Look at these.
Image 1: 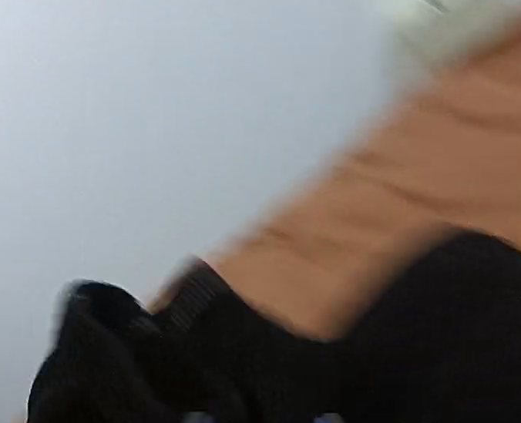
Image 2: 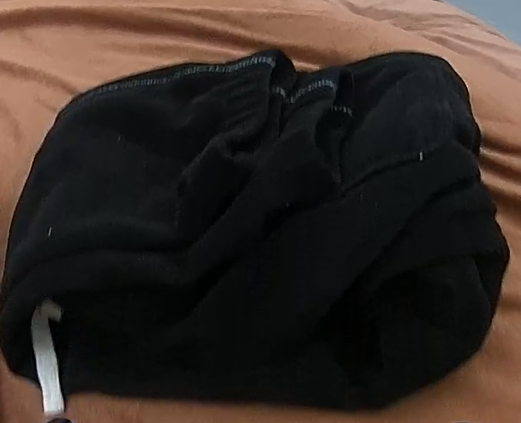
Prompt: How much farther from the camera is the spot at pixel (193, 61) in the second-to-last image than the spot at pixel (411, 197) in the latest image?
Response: 1.56 metres.

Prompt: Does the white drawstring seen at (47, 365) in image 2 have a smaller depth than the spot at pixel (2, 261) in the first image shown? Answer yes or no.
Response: Yes.

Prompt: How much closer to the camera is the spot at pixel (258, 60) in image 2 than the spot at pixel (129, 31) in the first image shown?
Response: 1.43 metres.

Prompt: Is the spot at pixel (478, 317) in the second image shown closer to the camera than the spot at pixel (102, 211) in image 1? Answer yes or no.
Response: Yes.

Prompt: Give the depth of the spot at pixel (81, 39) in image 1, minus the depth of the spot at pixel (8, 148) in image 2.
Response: 1.22 metres.

